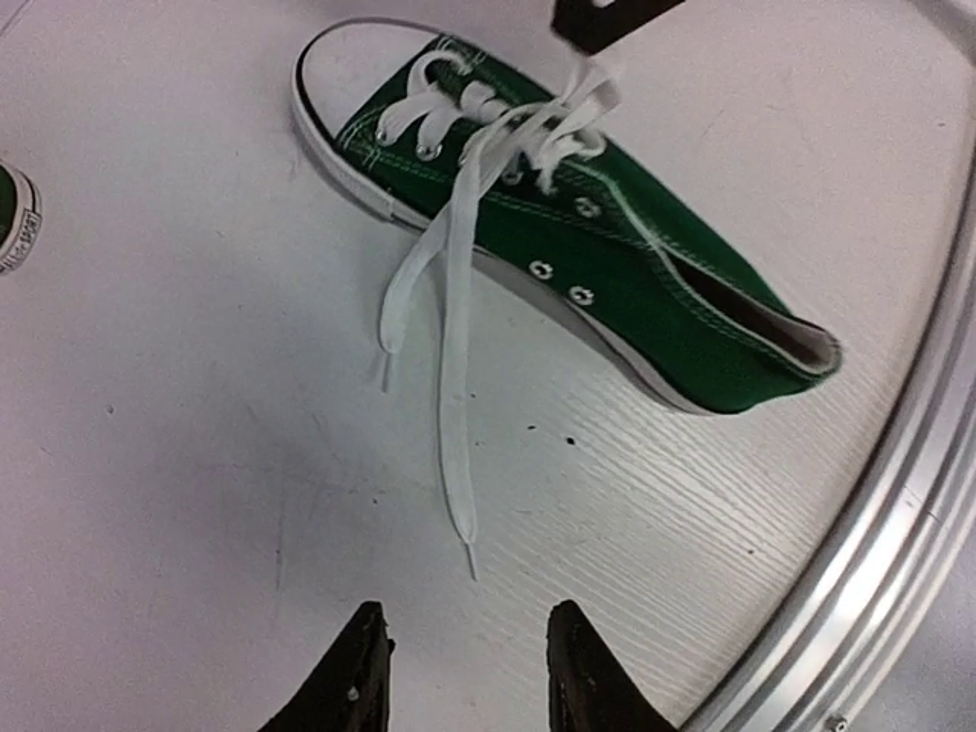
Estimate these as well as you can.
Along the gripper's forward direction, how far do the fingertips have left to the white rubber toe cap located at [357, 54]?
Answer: 6.7 in
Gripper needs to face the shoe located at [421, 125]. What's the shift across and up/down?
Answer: 0.8 in to the left, then 3.4 in up
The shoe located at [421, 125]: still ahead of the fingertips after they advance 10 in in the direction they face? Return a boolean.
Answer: false
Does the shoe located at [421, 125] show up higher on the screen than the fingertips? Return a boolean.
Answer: true
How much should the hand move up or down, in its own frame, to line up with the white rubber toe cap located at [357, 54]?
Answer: 4.8 in up
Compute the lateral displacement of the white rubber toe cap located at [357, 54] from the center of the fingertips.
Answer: 2.0 in to the left
